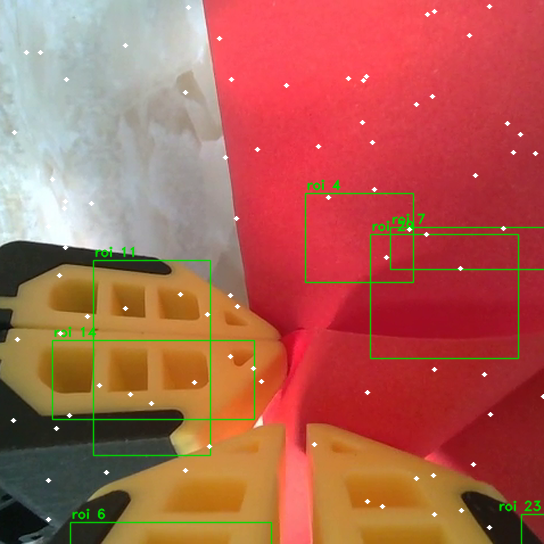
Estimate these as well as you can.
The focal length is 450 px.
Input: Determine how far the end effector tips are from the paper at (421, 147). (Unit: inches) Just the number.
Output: 2.5
